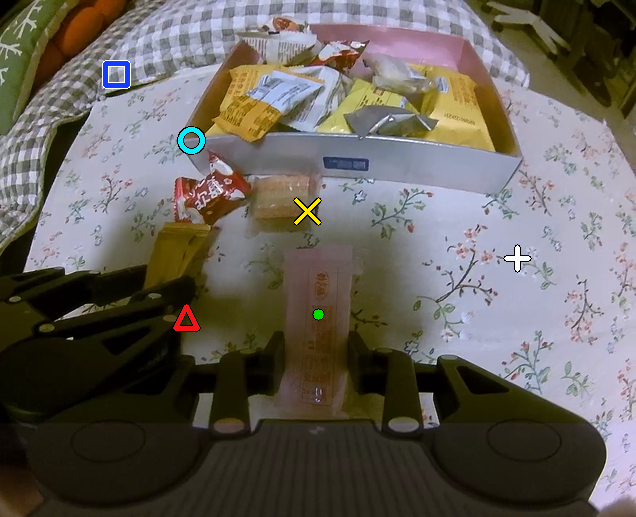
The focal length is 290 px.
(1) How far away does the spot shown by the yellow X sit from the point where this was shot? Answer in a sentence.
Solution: The camera's distance to the spot shown by the yellow X comes out to 191 millimetres.
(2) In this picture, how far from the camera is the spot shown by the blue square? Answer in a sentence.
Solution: From where the picture was taken, the spot shown by the blue square is about 275 millimetres away.
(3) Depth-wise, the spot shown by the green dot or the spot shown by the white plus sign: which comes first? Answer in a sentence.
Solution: Of the spot shown by the white plus sign and the spot shown by the green dot, the one nearer the lens is the spot shown by the green dot.
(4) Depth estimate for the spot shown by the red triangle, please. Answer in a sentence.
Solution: The camera's distance to the spot shown by the red triangle comes out to 192 millimetres.
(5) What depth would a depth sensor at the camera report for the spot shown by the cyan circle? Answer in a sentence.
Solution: From the lens, the spot shown by the cyan circle is about 190 millimetres away.
